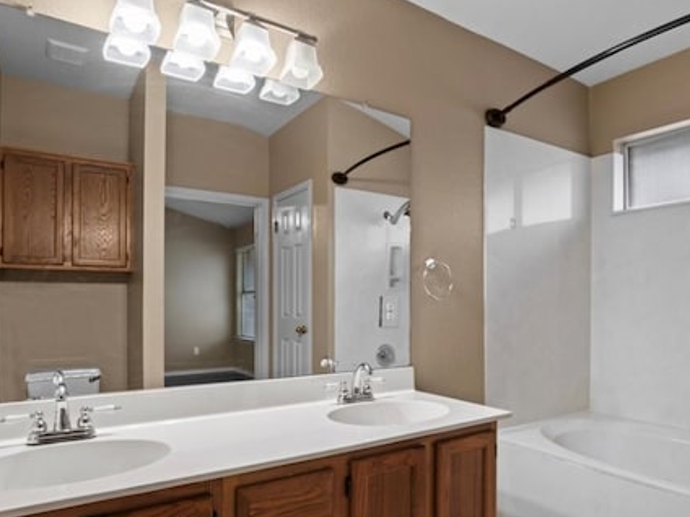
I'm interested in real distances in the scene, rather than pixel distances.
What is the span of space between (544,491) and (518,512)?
220 millimetres

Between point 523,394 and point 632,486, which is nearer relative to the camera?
point 632,486

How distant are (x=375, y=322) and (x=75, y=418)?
122 cm

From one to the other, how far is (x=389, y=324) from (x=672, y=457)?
1752 millimetres

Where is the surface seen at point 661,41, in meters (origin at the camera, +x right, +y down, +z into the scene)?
(1.76, -1.20, 2.75)

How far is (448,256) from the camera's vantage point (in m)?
2.56

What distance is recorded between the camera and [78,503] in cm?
109

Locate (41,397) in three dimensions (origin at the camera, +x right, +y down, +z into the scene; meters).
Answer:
(-0.94, 0.44, 1.63)

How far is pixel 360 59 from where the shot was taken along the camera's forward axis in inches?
93.0

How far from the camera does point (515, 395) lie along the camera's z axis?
9.13 feet

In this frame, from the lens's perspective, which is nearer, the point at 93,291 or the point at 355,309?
the point at 93,291

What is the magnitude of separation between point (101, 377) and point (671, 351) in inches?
115

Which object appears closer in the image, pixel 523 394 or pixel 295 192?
pixel 295 192

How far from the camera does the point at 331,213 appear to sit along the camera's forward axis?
223 cm

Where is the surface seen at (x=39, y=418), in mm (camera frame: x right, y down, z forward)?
(-869, 464, 1501)

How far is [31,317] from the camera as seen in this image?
164 cm

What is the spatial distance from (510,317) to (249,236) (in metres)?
1.57

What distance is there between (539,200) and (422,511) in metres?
2.04

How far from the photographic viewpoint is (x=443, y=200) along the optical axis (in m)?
2.56

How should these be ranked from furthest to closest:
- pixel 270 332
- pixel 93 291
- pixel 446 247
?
pixel 446 247 → pixel 270 332 → pixel 93 291

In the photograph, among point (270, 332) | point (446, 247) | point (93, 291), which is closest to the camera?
point (93, 291)

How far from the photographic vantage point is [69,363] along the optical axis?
1674mm

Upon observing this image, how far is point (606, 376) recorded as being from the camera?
10.2 feet
